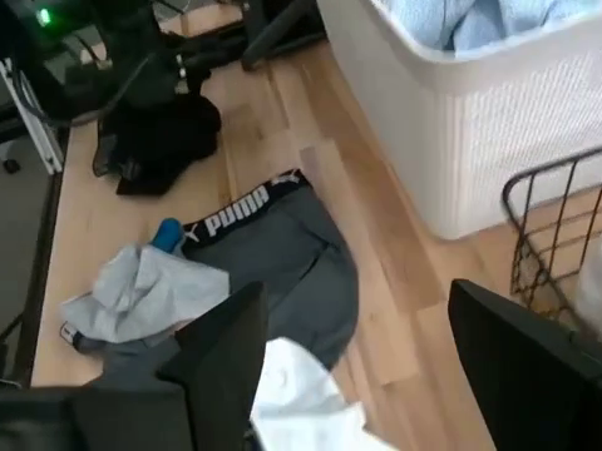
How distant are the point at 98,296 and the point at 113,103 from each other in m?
0.225

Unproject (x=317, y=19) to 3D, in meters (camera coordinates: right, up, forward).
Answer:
(0.025, 0.300, 0.593)

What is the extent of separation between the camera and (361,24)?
0.301 metres

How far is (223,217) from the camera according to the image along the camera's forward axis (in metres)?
0.447

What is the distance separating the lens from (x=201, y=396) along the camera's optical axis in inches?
2.47

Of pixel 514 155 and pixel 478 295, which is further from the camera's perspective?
pixel 514 155

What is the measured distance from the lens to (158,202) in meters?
0.503

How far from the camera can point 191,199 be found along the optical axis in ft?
1.614

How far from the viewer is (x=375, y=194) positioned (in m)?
0.427

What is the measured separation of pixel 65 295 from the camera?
45.8 cm

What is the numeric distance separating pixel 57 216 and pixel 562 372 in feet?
1.949

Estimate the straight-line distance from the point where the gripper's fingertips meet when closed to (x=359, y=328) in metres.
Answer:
0.258

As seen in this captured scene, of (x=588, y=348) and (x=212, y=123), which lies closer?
(x=588, y=348)

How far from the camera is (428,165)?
28.4 cm

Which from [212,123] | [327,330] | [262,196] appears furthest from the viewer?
[212,123]

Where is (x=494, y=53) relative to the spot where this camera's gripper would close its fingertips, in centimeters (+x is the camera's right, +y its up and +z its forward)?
(7.5, 10.2, 8.1)

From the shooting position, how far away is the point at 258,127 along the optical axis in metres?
0.534

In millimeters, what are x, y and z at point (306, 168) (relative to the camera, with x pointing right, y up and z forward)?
(7, 66, 473)

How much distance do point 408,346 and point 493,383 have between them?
267 millimetres

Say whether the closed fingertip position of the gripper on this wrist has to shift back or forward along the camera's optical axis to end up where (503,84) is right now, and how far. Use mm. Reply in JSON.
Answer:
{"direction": "forward", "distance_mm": 100}

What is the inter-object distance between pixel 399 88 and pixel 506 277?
19.5cm

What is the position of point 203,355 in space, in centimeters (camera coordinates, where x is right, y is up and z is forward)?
(-1.6, -2.1, 6.7)

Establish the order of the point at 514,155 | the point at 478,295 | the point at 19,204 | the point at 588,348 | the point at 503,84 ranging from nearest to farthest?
the point at 588,348 < the point at 478,295 < the point at 503,84 < the point at 514,155 < the point at 19,204

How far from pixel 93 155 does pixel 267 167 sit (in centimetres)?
26.6

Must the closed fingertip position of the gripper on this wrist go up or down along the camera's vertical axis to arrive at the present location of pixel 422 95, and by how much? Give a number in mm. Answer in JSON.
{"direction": "up", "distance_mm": 93}

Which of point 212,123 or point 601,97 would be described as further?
point 212,123

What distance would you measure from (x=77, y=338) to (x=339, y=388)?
257 millimetres
